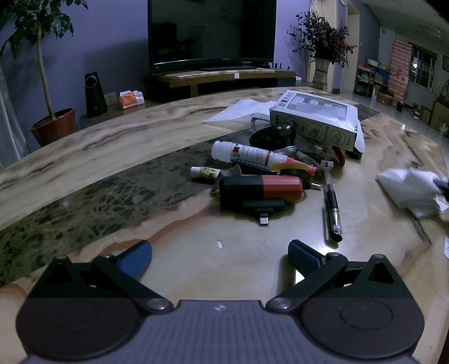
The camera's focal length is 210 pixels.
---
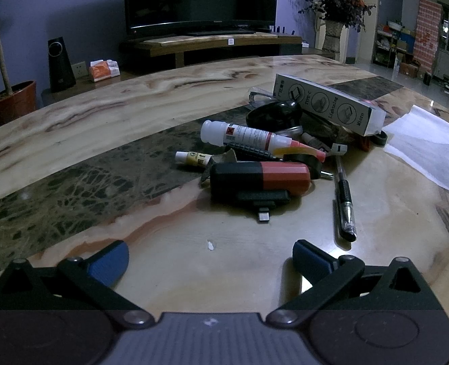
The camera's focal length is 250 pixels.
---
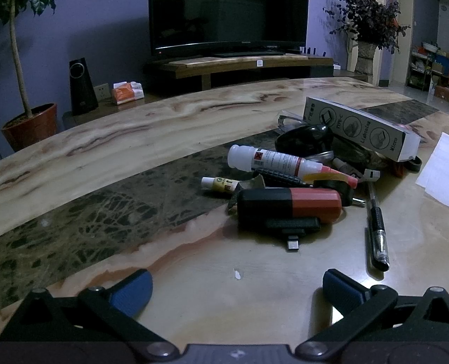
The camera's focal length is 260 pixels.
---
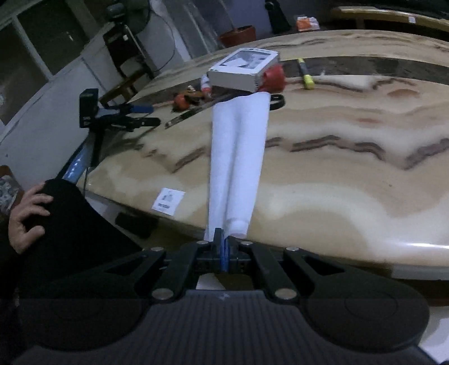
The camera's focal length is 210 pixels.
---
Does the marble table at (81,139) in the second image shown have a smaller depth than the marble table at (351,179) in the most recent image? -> No.
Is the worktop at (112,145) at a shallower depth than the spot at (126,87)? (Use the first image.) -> Yes.
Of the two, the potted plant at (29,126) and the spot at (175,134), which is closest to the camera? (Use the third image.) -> The spot at (175,134).
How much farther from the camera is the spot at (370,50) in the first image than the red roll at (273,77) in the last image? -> 291.6 cm.
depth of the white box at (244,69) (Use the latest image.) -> Around 30.1 cm.
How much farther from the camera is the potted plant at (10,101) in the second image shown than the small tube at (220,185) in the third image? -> 39.3 cm.
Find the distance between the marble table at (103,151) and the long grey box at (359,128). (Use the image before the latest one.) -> Around 31.7 cm.
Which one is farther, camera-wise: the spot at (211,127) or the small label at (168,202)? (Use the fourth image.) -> The spot at (211,127).
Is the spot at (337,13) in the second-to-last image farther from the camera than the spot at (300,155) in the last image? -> Yes.
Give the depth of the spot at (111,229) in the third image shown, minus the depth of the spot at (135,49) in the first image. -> -84.8 cm.
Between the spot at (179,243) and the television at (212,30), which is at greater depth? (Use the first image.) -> The television at (212,30).
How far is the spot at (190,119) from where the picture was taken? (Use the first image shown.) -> Around 39.6 cm.
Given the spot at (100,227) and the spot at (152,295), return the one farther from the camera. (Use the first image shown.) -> The spot at (100,227).
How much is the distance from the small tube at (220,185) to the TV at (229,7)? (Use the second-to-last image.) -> Around 130.5 cm.
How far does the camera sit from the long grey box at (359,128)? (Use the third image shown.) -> Around 24.0 cm.
